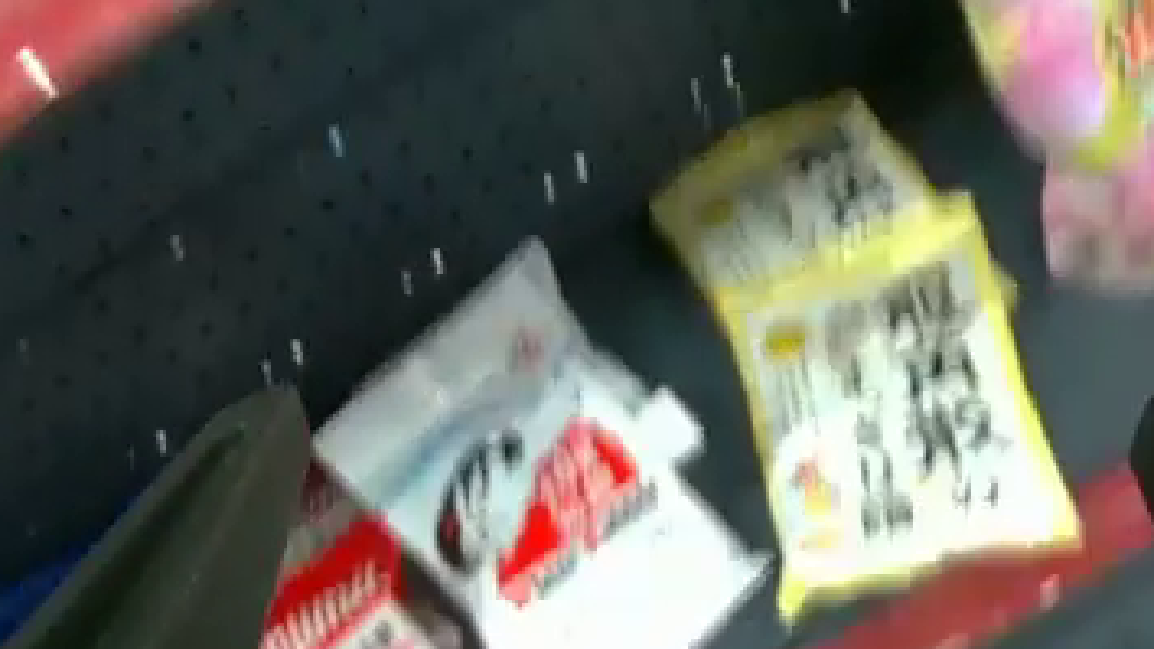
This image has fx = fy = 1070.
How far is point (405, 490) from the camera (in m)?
0.538
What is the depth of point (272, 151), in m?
0.523
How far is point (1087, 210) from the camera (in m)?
0.474
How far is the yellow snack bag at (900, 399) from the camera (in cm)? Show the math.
Real size ≈ 12.2 cm
Endpoints: (756, 437), (1018, 369)
Apparent size = √((1018 − 756)² + (437 − 369)²) = 271 px
Distance from the camera = focal length × real size / apparent size = 1070 × 12.2 / 271 = 48.2 cm
